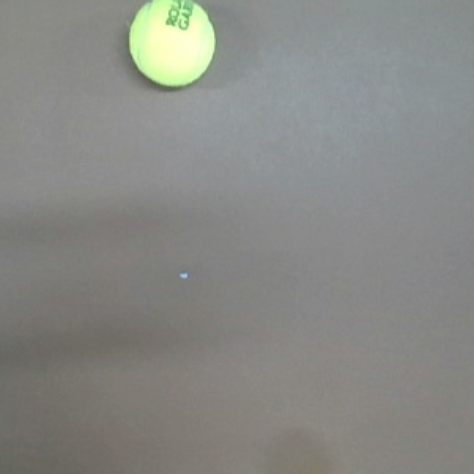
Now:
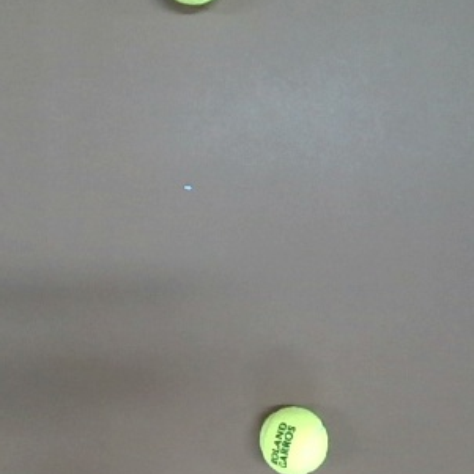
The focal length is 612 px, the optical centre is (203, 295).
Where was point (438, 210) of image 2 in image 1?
[451, 279]
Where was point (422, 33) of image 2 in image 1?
[426, 96]
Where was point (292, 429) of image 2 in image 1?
out of view
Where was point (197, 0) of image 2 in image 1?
[180, 82]
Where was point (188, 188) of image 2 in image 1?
[184, 276]
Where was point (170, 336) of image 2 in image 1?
[176, 427]
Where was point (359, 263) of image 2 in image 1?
[370, 340]
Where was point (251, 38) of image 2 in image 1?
[240, 114]
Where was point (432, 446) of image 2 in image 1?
out of view
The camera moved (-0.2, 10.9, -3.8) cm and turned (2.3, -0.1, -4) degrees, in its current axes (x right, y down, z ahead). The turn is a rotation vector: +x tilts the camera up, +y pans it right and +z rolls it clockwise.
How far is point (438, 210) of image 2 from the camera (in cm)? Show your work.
In image 1: (451, 279)
Lens distortion: small
Without the rotation = (451, 279) rotated by (-2.3, 0.1, 4) degrees = (452, 321)
Shift in y = 321 - 210 = 111 px
Pixels from centre = 321 - 295 = 26 px
Depth = (focal length × move down - pixels from centre × move ahead) / shift = (612 × 10.9 - 26 × (-3.8)) / 111 = (6670.8 - (-98.8)) / 111 = 6769.6 / 111 = 61.0 cm
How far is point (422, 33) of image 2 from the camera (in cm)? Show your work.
In image 1: (426, 96)
Lens distortion: small
Without the rotation = (426, 96) rotated by (-2.3, 0.1, 4) degrees = (437, 138)
Shift in y = 138 - 33 = 105 px
Pixels from centre = 138 - 295 = -157 px
Depth = (focal length × move down - pixels from centre × move ahead) / shift = (612 × 10.9 - (-157) × (-3.8)) / 105 = (6670.8 - 596.6) / 105 = 6074.2 / 105 = 57.8 cm
